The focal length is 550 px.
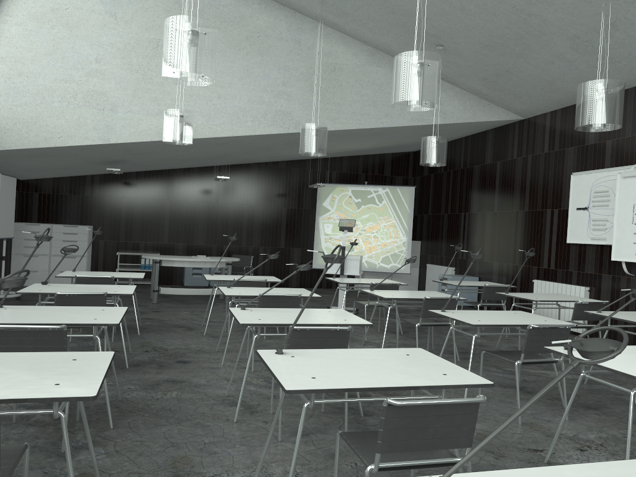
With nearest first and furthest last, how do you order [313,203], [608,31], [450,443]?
[450,443] → [608,31] → [313,203]

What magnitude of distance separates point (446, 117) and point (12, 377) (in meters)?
7.61

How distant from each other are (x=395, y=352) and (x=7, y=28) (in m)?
6.78

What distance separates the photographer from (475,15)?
655 centimetres

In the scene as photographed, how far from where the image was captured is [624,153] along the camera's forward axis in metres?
6.94

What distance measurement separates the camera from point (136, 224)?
11167 mm

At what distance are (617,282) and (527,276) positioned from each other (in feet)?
5.79

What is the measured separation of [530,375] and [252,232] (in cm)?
757

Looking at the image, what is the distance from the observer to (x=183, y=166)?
11137mm

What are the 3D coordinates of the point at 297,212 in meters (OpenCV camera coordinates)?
(-0.44, -0.56, 12.06)

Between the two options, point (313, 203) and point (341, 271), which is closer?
point (341, 271)

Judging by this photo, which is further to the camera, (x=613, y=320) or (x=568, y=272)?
(x=568, y=272)

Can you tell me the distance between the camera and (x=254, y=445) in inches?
127

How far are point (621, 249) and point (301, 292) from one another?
4.00 metres

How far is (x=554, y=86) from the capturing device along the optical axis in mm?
7550

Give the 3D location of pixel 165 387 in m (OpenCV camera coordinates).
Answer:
(-1.18, 1.15, 4.26)

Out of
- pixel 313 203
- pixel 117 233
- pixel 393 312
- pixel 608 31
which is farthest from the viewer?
pixel 313 203

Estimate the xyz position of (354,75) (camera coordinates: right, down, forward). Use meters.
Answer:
(0.54, -2.42, 8.18)

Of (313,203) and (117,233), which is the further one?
(313,203)

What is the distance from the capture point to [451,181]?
36.4 ft

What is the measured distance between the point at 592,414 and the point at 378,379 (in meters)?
2.64

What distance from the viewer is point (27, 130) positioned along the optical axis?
698 cm

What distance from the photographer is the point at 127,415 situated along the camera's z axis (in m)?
3.60
